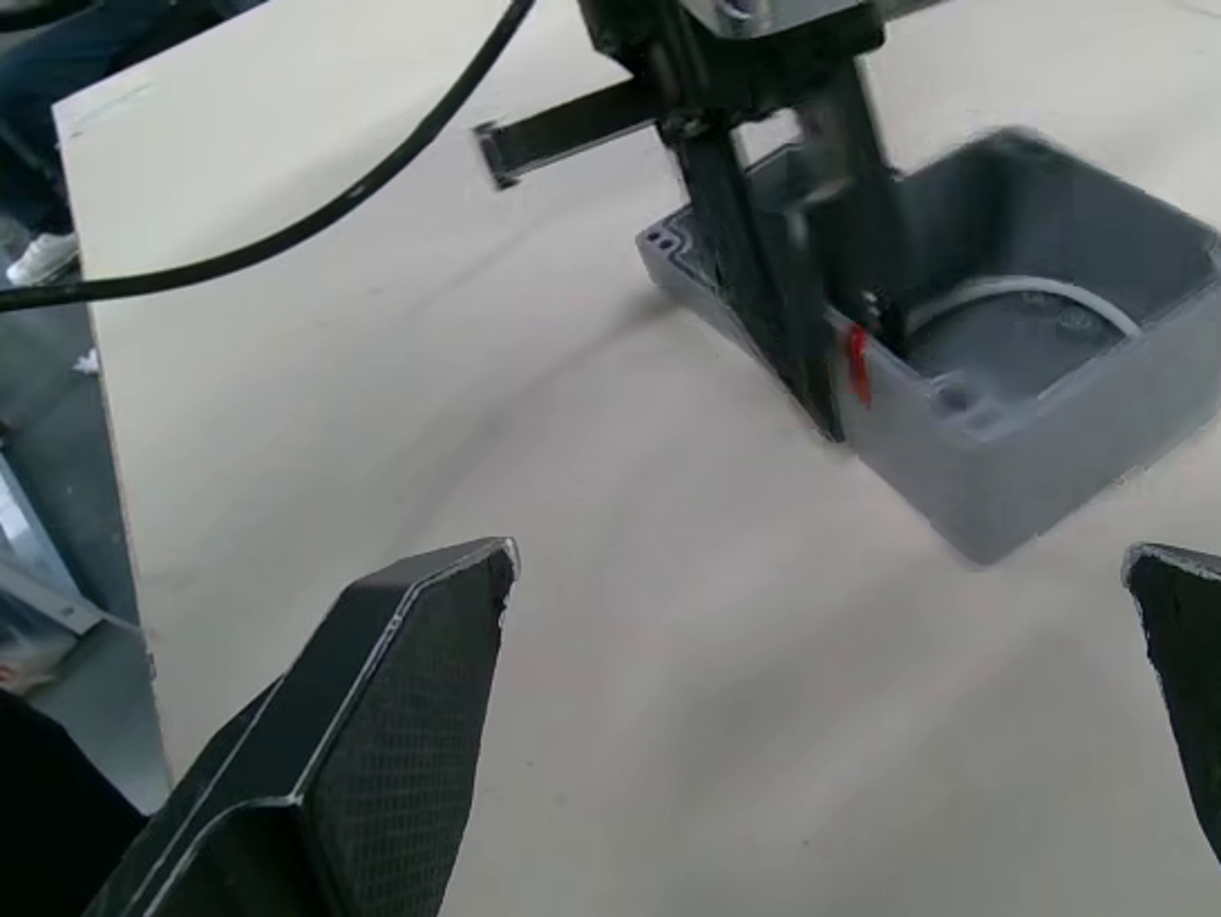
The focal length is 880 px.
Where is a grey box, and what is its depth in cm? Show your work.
Position in the image: (1081, 323)
Edge pixels: (935, 528), (1119, 182)
Size in pixels = sqrt((1119 - 935)^2 + (528 - 182)^2) = 392 px
True size: about 8.8 cm
Distance = focal length * true size / size in pixels = 880 * 8.8 / 392 = 19.8 cm
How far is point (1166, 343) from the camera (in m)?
0.17
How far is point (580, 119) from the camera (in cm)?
18.6
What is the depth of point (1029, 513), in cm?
18.3
